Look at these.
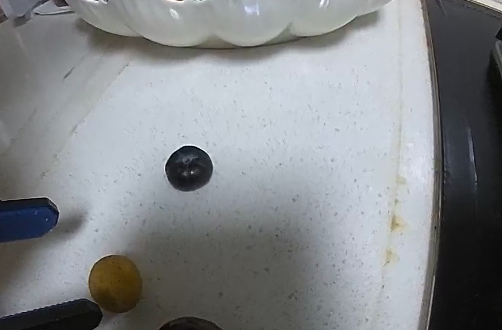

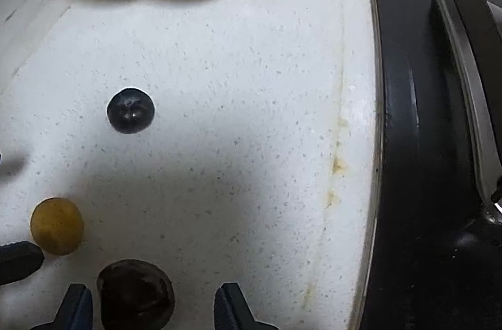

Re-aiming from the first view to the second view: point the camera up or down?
Down
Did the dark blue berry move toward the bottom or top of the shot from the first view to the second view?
Top
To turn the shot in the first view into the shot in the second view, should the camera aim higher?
No
